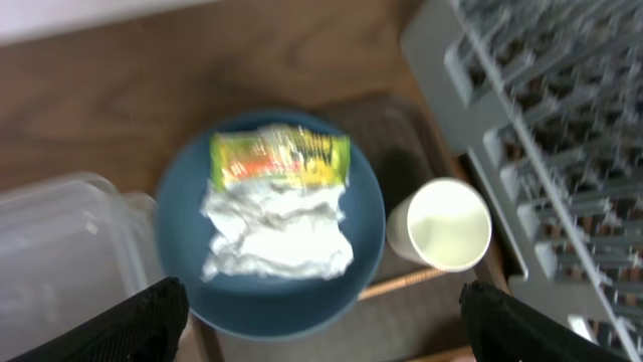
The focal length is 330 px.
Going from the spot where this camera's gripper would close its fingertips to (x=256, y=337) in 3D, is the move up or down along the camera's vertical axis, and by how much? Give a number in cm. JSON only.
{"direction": "down", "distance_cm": 9.4}

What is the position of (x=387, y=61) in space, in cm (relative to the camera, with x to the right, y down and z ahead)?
(8.0, -15.1, 41.1)

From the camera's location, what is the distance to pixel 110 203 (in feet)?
0.73

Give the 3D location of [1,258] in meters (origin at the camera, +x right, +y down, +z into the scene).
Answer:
(-0.289, 0.069, 0.290)

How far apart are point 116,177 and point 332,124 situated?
232mm

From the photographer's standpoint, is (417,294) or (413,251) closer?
(413,251)

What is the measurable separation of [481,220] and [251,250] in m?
0.21

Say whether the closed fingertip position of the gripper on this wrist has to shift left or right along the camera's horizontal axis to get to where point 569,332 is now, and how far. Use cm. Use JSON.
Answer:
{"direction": "right", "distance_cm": 4.8}

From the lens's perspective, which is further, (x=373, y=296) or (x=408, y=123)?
(x=408, y=123)

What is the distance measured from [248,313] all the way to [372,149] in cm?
21.6

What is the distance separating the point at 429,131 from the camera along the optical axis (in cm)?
39.3

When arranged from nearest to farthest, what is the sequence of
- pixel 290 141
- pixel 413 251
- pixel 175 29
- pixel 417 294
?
pixel 413 251 < pixel 290 141 < pixel 417 294 < pixel 175 29

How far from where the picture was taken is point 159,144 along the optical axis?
1.115 feet

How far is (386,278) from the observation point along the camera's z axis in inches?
13.60

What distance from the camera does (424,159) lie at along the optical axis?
38.5 cm

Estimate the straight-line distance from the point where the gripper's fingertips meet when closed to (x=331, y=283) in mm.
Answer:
231

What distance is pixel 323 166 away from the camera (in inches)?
12.90

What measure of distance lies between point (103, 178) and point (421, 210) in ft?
1.03

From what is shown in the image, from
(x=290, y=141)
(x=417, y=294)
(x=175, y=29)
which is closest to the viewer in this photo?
(x=290, y=141)

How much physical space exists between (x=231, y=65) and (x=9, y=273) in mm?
290

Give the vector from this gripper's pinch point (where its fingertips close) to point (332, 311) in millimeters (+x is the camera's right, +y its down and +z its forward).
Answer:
(8, 79, 189)

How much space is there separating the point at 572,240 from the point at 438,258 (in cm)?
11.9

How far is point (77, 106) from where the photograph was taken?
337 millimetres

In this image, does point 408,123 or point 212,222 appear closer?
point 212,222

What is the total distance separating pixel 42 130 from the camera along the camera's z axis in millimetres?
326

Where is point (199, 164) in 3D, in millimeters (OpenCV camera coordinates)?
(-118, -16, 307)

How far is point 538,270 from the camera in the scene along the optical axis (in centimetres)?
32.4
